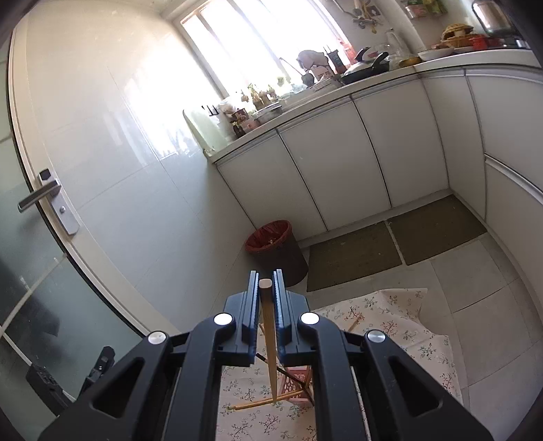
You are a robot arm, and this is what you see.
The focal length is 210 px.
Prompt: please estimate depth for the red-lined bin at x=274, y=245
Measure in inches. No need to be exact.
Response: 39 inches

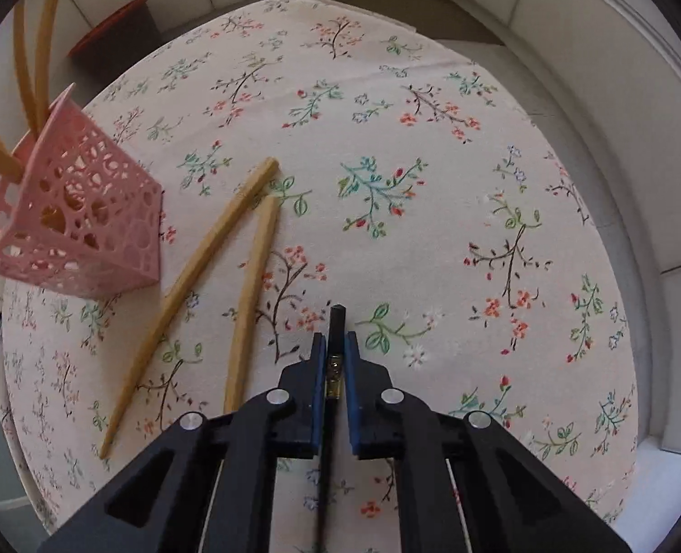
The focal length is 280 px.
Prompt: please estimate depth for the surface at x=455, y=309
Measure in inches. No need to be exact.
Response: 5 inches

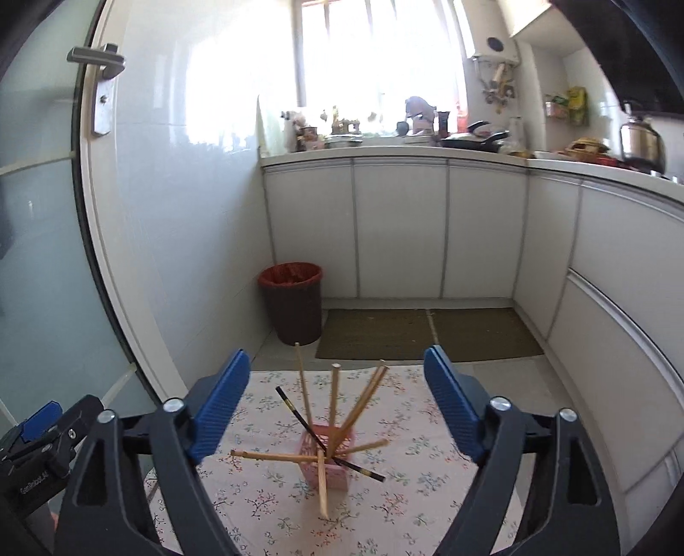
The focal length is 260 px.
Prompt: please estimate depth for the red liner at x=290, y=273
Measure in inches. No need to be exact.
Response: 47 inches

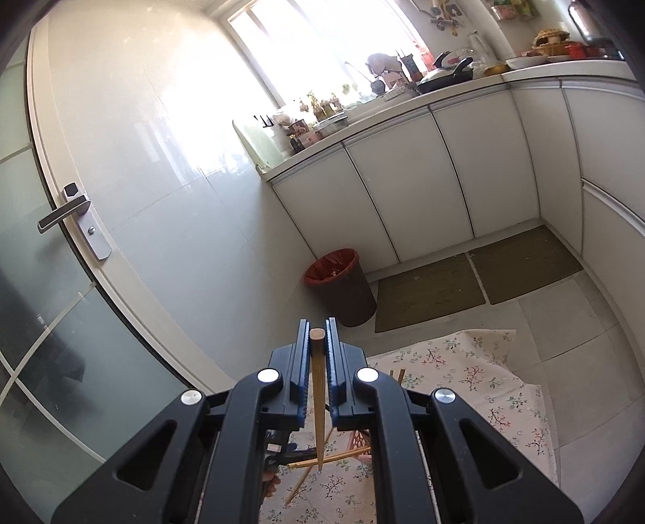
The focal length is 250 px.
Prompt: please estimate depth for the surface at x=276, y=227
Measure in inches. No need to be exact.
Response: 43 inches

